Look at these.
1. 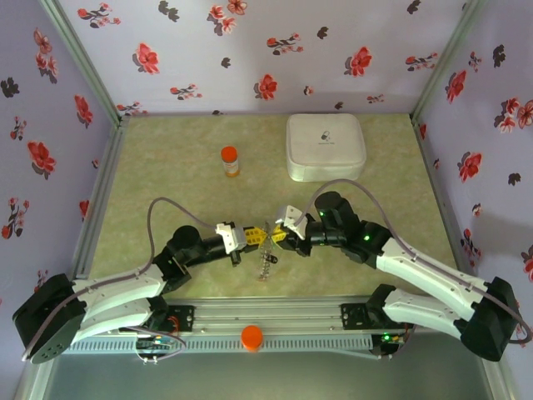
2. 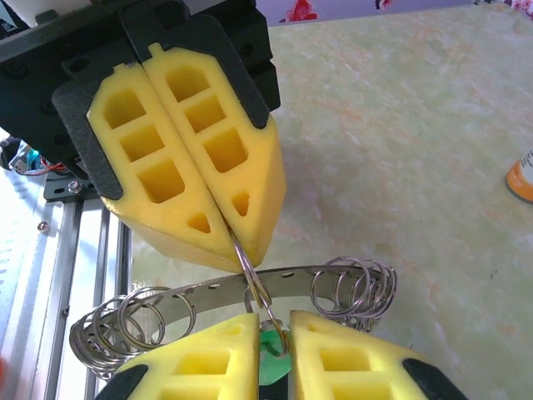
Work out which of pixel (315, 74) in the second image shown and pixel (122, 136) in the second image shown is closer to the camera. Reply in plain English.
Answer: Going with pixel (122, 136) in the second image shown.
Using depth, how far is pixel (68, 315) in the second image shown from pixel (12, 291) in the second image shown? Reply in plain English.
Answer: It comes to 60mm.
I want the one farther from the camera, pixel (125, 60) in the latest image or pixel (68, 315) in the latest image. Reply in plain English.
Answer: Pixel (68, 315) in the latest image, I'd say.
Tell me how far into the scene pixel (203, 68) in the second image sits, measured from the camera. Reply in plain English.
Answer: That's 92mm.
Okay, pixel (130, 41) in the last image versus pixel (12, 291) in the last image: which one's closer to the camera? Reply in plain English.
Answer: Pixel (130, 41) in the last image is closer.
